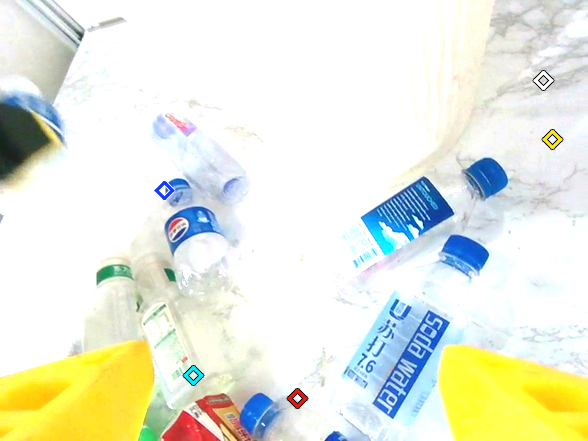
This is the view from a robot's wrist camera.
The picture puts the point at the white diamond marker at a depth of 34 centimetres.
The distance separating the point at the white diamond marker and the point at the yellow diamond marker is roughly 6 centimetres.
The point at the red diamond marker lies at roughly 32 centimetres from the camera.
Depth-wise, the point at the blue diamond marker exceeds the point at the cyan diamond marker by 17 centimetres.
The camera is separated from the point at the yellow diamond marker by 32 centimetres.
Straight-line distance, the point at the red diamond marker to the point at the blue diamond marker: 31 centimetres.
